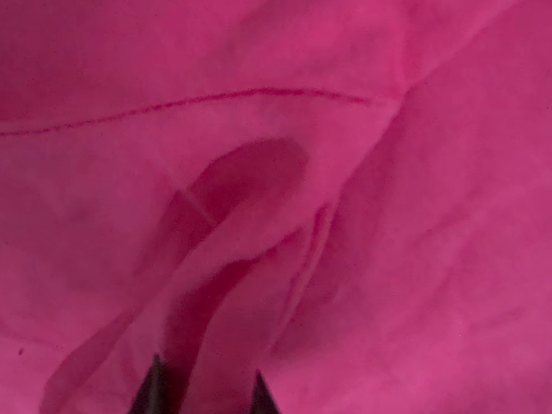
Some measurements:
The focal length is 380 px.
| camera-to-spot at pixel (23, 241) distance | 9 cm |
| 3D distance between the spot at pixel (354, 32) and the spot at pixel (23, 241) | 9 cm |
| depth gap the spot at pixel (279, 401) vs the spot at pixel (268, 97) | 4 cm |
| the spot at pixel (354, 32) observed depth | 6 cm |
